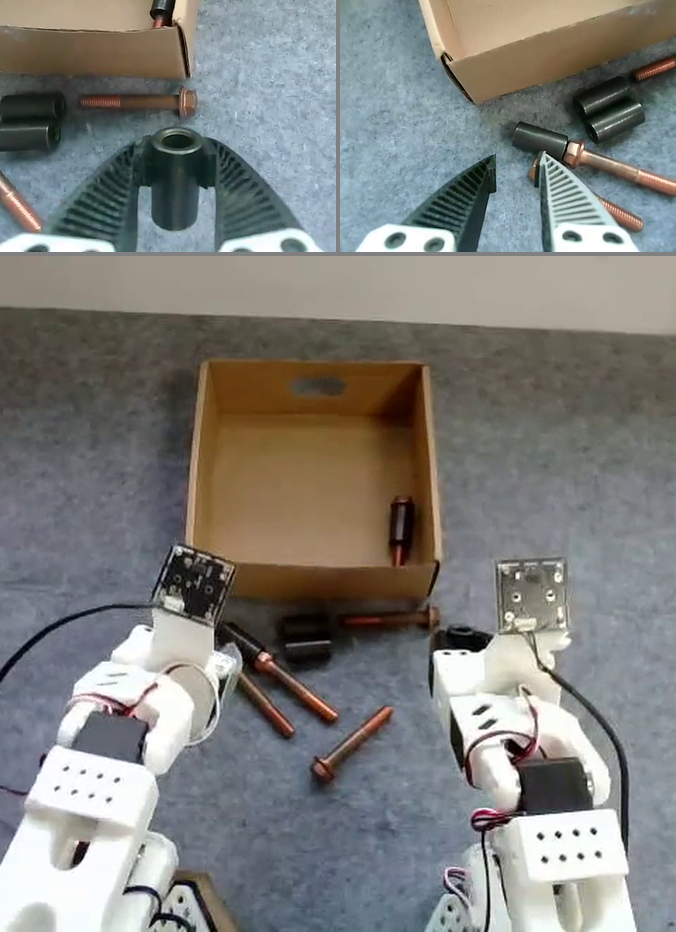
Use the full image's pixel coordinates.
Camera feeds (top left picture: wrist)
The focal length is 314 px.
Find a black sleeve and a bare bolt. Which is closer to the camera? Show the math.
Black sleeve: pixel (170, 190), depth ≈ 11.3 cm
Bare bolt: pixel (137, 102), depth ≈ 19.7 cm
Compare the depths: 11.3 < 19.7
Closer to the camera: black sleeve
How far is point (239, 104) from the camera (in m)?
0.21
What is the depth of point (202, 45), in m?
0.23
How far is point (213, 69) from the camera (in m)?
0.22
